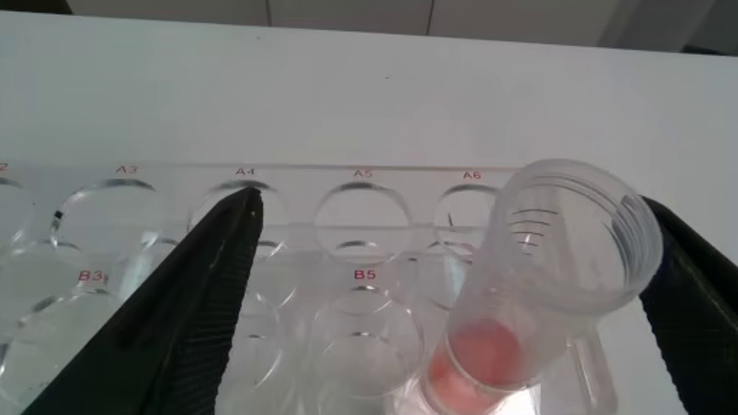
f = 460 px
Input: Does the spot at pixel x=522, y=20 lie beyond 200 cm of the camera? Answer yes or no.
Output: no
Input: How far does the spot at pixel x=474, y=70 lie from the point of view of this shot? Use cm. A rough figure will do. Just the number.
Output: 29
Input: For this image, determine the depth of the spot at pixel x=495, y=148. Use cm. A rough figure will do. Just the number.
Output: 26
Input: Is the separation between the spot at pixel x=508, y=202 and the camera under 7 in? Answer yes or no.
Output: yes
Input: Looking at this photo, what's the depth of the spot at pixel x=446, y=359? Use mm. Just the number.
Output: 121
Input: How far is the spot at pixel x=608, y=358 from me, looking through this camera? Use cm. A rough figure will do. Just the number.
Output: 19
